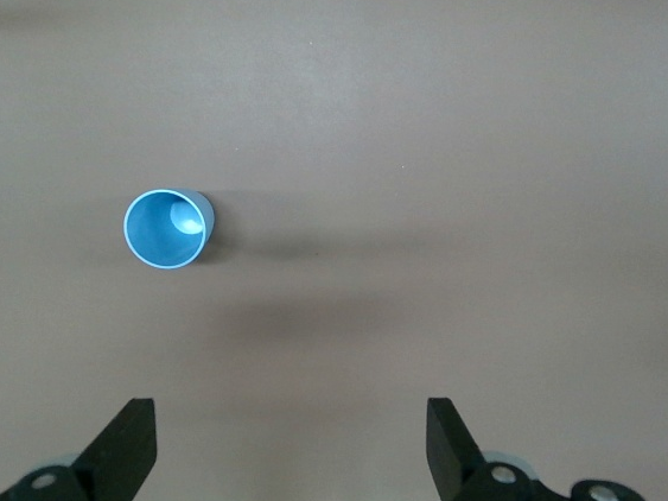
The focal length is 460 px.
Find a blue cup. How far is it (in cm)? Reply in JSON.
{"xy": [169, 223], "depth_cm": 53.7}
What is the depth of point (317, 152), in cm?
53.7
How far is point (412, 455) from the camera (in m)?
0.636
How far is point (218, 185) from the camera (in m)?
0.543
